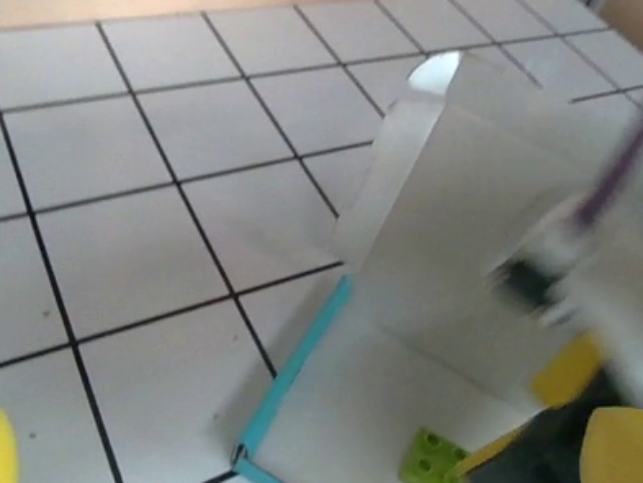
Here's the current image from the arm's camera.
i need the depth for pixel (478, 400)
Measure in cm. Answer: approximately 41 cm
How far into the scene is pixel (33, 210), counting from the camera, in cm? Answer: approximately 41 cm
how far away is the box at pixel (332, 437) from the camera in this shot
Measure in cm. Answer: approximately 37 cm
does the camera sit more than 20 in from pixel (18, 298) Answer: no
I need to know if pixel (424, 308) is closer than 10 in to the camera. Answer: no
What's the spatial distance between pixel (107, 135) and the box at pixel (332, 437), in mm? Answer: approximately 267 mm
